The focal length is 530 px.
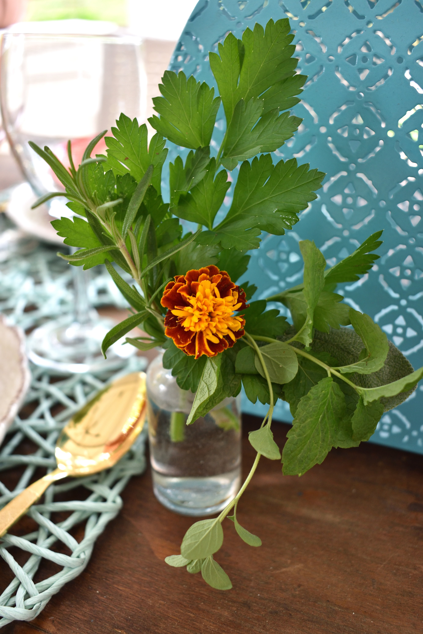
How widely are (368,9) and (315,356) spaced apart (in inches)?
7.5

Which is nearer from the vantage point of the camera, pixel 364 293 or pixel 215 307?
pixel 215 307

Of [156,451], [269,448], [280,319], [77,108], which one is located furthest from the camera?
[77,108]

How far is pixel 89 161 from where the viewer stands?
21cm

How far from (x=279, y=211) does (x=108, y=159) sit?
9 centimetres

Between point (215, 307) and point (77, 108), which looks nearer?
point (215, 307)

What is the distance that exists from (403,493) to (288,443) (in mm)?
157

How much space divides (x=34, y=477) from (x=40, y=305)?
26 cm

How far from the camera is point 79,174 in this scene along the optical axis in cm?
23

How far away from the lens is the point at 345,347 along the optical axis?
11.1 inches

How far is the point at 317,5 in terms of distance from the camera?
0.97ft

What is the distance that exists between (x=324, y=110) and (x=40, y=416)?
298 mm

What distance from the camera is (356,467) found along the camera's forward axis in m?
0.37

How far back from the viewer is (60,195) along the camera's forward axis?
25 cm

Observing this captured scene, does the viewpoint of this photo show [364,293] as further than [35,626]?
Yes

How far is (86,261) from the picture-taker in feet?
0.87

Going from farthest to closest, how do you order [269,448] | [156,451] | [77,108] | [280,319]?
[77,108] → [156,451] → [280,319] → [269,448]

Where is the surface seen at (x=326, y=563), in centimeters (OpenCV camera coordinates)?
(6, 14, 29)

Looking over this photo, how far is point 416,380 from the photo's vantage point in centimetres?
21

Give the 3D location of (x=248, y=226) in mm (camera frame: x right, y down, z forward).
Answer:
(18, -45, 261)

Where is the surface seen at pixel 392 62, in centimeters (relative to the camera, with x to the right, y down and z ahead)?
(10, -14, 29)

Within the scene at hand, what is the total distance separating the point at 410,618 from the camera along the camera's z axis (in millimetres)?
263

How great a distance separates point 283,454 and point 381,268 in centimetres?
16
